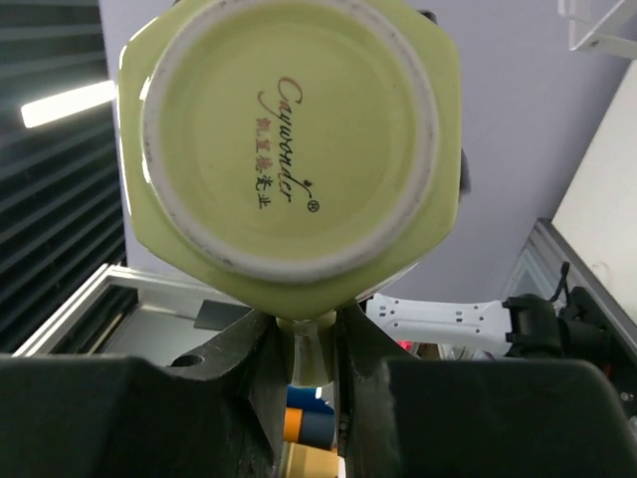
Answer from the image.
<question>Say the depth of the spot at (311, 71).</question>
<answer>I'd say 8.2 cm.</answer>
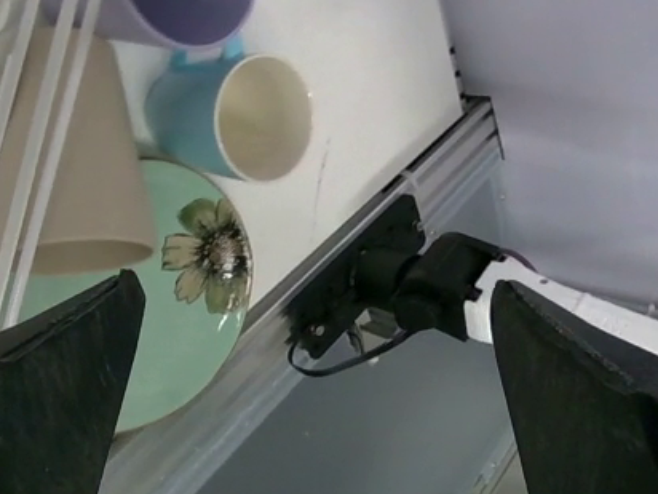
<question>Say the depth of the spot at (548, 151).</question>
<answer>I'd say 76.3 cm.</answer>
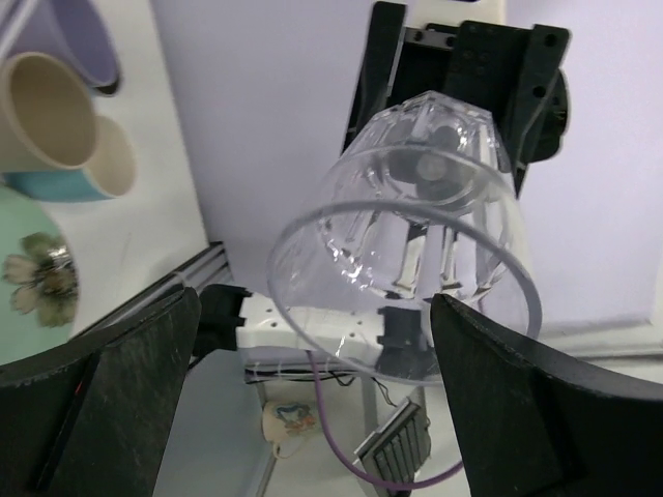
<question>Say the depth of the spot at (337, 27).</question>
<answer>I'd say 68.6 cm.</answer>
